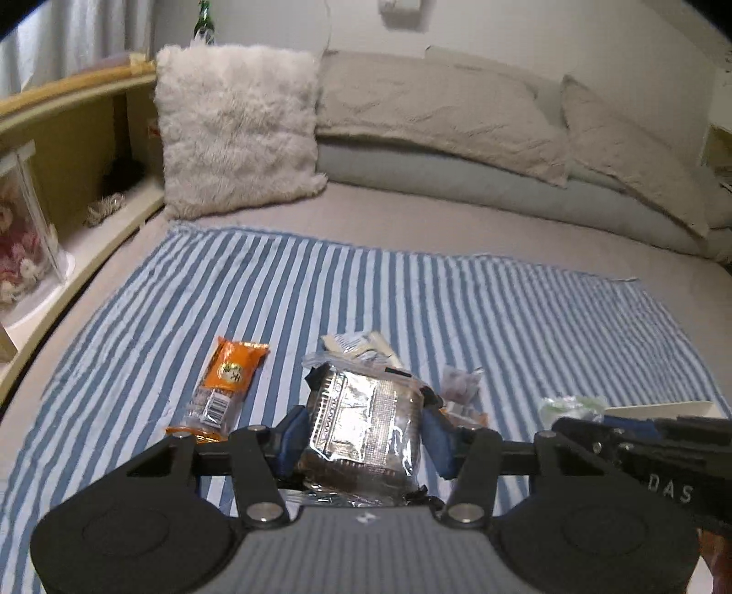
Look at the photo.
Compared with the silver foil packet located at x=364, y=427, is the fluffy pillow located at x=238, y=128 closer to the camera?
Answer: No.
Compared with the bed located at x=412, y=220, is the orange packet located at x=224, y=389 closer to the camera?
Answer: Yes.
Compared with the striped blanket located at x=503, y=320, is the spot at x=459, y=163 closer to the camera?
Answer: No.
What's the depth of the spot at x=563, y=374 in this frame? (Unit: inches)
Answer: 14.9 inches.
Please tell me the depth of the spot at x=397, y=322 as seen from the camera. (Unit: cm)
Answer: 42.5 centimetres.
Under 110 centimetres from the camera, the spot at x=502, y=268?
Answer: Yes.
